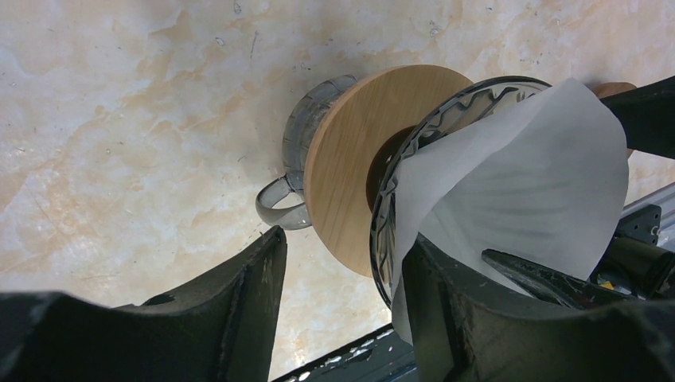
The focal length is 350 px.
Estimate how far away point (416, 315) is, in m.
0.12
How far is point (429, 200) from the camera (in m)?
0.10
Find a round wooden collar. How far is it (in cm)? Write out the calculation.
Pixel: (383, 107)
Opposite edges: (324, 242), (415, 65)
Size in pixels = sqrt((415 - 324)^2 + (242 - 65)^2) = 199 px
Physical size ≈ 9.9 cm
Distance from the camera = focal length * physical size / size in pixels = 350 * 9.9 / 199 = 17.4 cm
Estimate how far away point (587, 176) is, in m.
0.13
